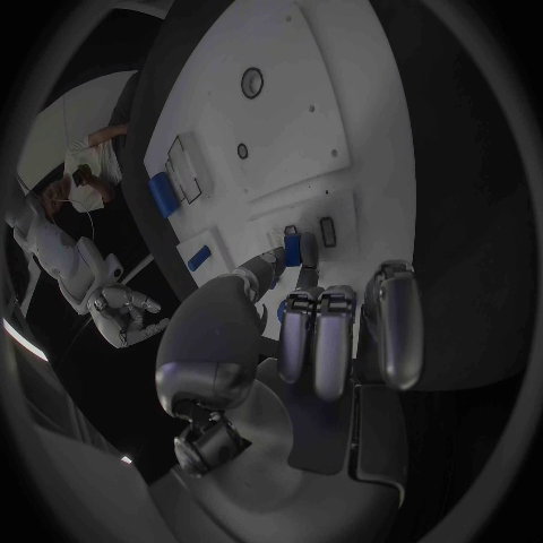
### Can you estimate how far point 343,149 is from point 227,261? [mm]
197

### Camera distance of point 382,141? [mm]
78

### Tell me the distance from the viewpoint to point 227,261. [mm]
234

### distance camera point 301,154
[mm]
106

